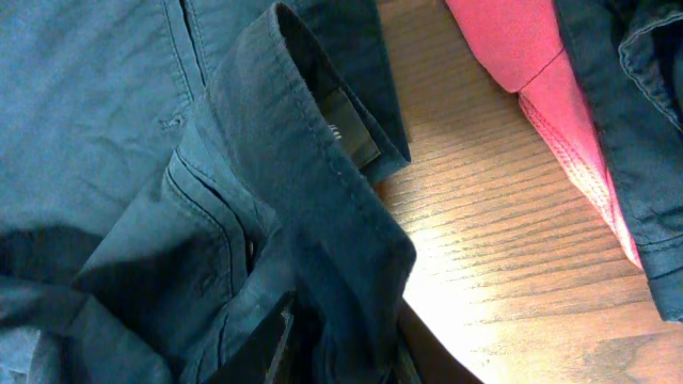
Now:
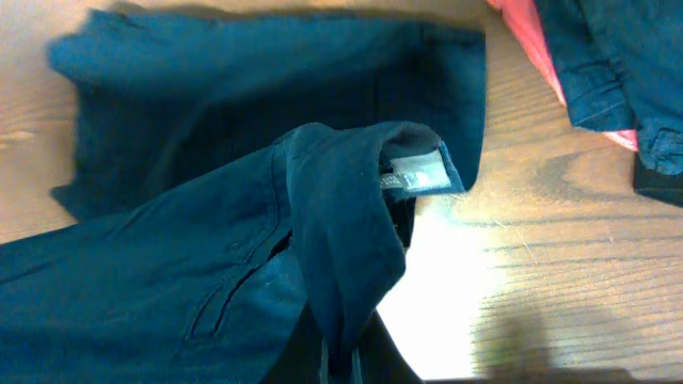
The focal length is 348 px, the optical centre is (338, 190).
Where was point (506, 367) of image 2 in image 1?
out of view
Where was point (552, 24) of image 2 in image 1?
[622, 133]
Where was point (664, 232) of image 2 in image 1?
out of view
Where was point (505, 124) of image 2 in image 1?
[528, 282]
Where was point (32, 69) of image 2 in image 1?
out of view
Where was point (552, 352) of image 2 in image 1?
out of view
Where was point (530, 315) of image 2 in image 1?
out of view
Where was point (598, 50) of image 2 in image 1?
out of view
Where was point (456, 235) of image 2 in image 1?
out of view
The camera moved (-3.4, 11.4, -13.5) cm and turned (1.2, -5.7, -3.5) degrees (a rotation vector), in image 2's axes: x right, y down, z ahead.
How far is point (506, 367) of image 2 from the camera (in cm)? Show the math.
In image 1: out of view, so can't triangulate
Depth by eye ≈ 31.9 cm
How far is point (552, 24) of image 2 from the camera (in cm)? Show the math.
In image 1: (622, 133)
Lens distortion: small
Corrected for the turn = (622, 133) rotated by (-1.2, 5.7, 3.5) degrees = (687, 156)
Parallax in x = 687 - 552 = 135 px
Pixels from centre = 687 - 338 = 349 px
Depth = (focal length × move right - pixels from centre × move ahead) / parallax = (348 × (-3.4) - 349 × (-13.5)) / 135 = (-1183.2 - (-4711.5)) / 135 = 3528.3 / 135 = 26.1 cm
